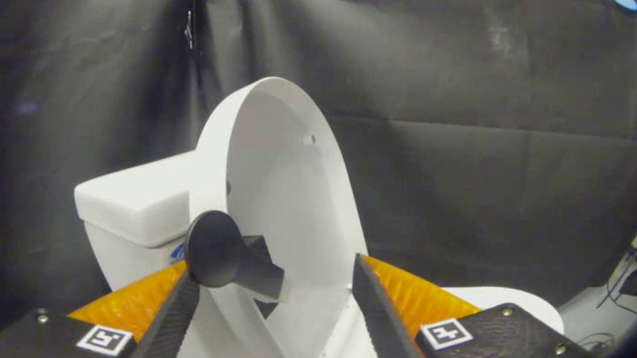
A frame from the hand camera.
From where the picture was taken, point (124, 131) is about 442 mm away.
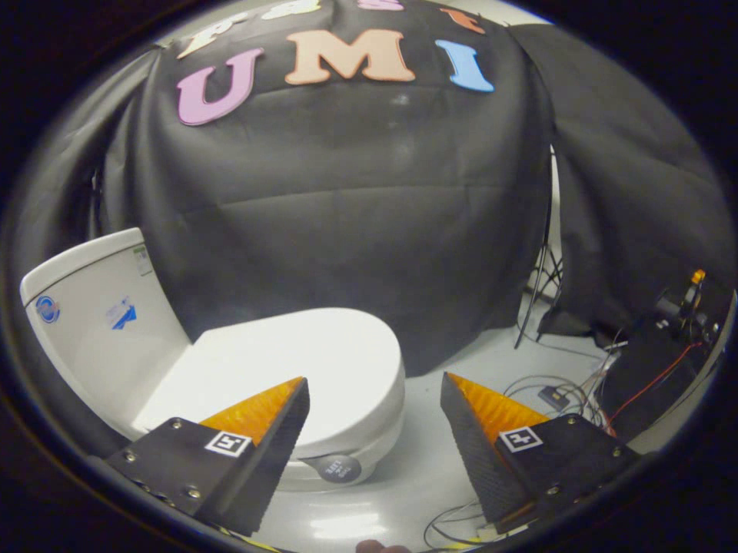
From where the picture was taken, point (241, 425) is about 77 mm away.
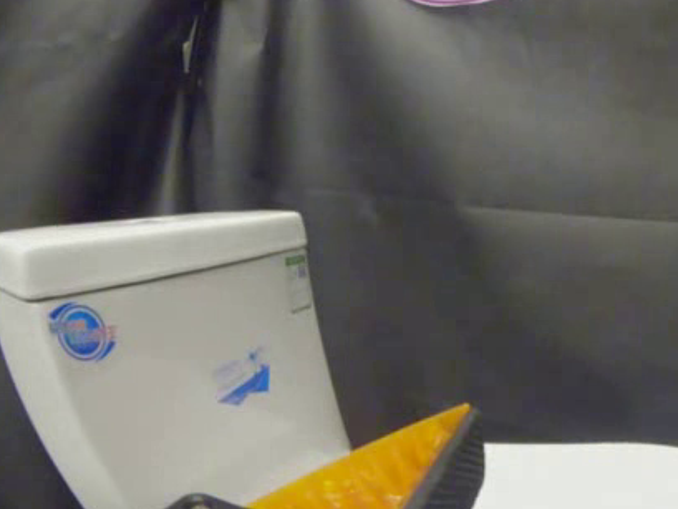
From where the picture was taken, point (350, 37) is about 818 mm away.
